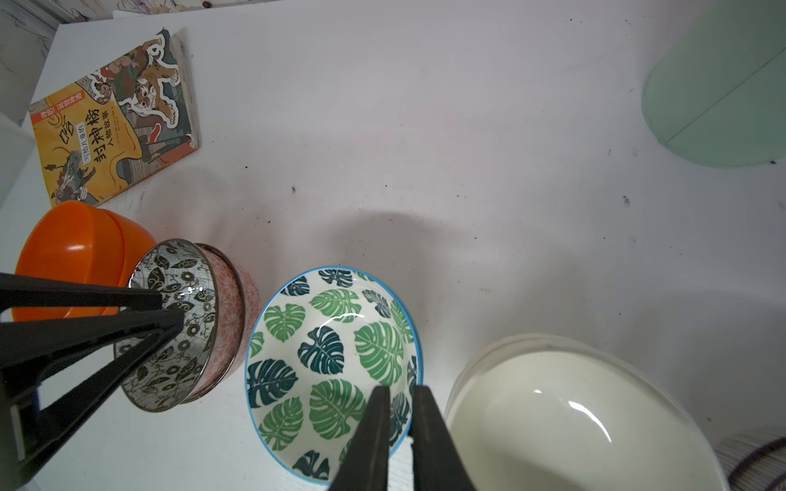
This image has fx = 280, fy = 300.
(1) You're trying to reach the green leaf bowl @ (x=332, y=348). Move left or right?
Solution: Left.
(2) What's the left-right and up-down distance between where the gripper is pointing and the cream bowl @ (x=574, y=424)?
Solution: 10.6 centimeters to the right, 7.5 centimeters down.
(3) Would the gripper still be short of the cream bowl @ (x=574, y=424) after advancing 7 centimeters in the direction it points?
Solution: No.
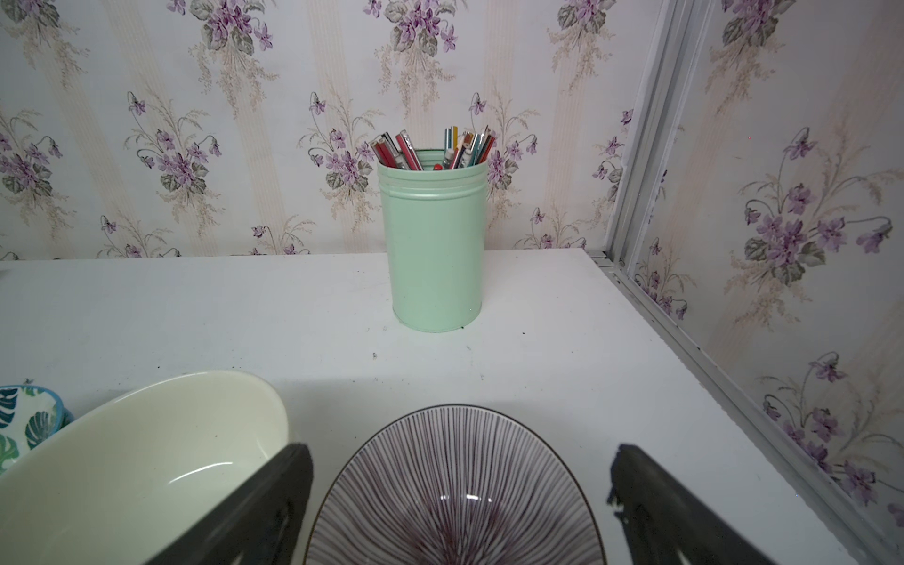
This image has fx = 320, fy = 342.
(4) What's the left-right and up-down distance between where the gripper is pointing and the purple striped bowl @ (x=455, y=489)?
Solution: 0.1 centimeters to the left, 8.4 centimeters down.
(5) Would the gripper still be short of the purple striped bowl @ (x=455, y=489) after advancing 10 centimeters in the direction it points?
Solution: No.
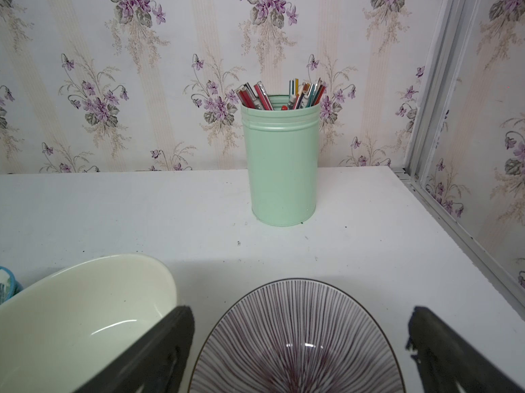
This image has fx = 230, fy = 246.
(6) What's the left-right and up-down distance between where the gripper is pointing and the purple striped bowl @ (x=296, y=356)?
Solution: 0.1 centimeters to the left, 9.0 centimeters down.
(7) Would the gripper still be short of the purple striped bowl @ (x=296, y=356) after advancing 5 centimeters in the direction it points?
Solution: No.
